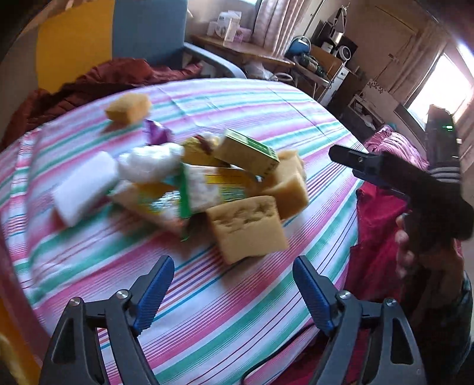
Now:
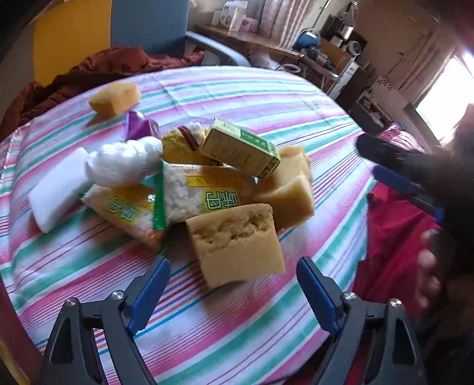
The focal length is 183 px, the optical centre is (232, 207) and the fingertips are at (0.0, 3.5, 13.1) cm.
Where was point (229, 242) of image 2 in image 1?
[243, 225]
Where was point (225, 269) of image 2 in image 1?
[242, 246]
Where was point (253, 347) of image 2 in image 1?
[266, 319]
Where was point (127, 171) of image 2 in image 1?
[156, 170]
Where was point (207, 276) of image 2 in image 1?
[227, 254]
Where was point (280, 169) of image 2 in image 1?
[279, 169]
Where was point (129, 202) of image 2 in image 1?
[156, 197]
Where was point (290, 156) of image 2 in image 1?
[286, 158]
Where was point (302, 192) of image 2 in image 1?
[298, 186]
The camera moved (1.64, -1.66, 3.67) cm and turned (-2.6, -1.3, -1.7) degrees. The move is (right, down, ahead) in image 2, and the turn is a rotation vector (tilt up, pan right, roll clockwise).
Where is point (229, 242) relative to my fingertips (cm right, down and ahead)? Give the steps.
In image 1: (243, 225)
Lens distortion: small
With the camera's turn undone = (243, 225) rotated by (2.6, 1.3, 1.7) degrees = (247, 217)
Shift in y = 217 - 242 = -25 px
Pixels from centre = 217 - 207 = 10 px
Depth = (focal length * move down - pixels from centre * move ahead) / shift = (183 * (-1.66) - 10 * 3.67) / (-25) = (-303.78 - 36.7) / (-25) = -340.48 / (-25) = 13.6 cm
Right of the camera = (x - centre x) * depth / focal length = (229 - 232) * 13.6 / 183 = -0.2 cm
Down from the camera = (y - centre y) * depth / focal length = (242 - 207) * 13.6 / 183 = 2.6 cm
From the fingertips = (right, down, depth) - fingertips = (-0.2, 2.6, 13.6) - (0.0, 3.5, 13.1) = (-0.2, -0.9, 0.5) cm
Is that point where the fingertips would close? maybe
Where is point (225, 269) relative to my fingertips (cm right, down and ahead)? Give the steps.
In image 1: (242, 246)
Lens distortion: small
With the camera's turn undone = (242, 246) rotated by (2.6, 1.3, 1.7) degrees = (245, 238)
Shift in y = 238 - 269 = -31 px
Pixels from centre = 238 - 207 = 31 px
Depth = (focal length * move down - pixels from centre * move ahead) / shift = (183 * (-1.66) - 31 * 3.67) / (-31) = (-303.78 - 113.77) / (-31) = -417.55 / (-31) = 13.5 cm
Right of the camera ≈ -0.6 cm
Down from the camera ≈ 4.8 cm
From the fingertips = (right, down, depth) - fingertips = (-0.6, 4.8, 13.5) - (0.0, 3.5, 13.1) = (-0.6, 1.3, 0.4) cm
Is that point where the fingertips would close? maybe
